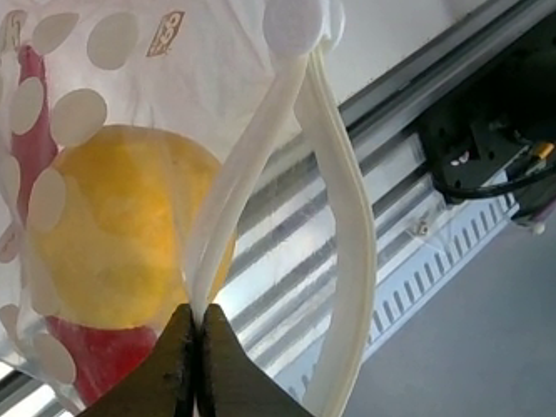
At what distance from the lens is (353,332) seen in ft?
0.562

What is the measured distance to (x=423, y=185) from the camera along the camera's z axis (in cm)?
45.1

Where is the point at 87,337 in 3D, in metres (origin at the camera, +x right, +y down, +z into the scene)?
(-0.055, 0.037, 0.181)

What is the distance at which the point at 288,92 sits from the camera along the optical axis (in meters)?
0.145

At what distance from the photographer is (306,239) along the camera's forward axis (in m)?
0.393

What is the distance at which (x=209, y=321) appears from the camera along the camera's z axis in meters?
0.132

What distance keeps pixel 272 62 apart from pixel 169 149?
0.044 meters

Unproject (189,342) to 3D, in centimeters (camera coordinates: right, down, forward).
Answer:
(-1.6, 2.5, 11.9)

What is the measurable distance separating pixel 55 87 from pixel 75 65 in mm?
11

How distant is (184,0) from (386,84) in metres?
0.267

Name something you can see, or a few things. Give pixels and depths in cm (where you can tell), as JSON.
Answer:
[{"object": "round yellow fruit", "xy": [124, 224], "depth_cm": 17.5}, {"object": "clear crinkly bag", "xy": [149, 37]}]

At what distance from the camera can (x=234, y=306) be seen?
365 millimetres

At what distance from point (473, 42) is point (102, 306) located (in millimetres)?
372

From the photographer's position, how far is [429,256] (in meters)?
0.462

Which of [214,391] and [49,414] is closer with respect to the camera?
[214,391]

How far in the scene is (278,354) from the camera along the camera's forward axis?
0.386m

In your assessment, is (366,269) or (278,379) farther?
(278,379)

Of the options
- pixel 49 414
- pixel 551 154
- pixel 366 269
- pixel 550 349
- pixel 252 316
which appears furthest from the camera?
pixel 550 349
